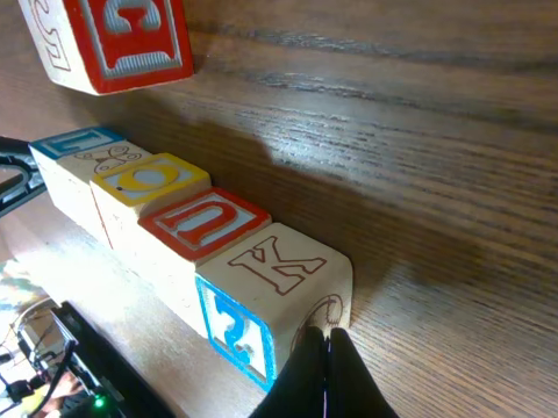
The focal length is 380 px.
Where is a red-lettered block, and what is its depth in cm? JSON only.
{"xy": [111, 42], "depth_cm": 9.3}
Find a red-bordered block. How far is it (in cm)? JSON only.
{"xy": [206, 222], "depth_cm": 11.1}
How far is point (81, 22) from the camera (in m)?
0.087
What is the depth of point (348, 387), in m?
0.063
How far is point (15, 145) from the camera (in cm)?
17.0
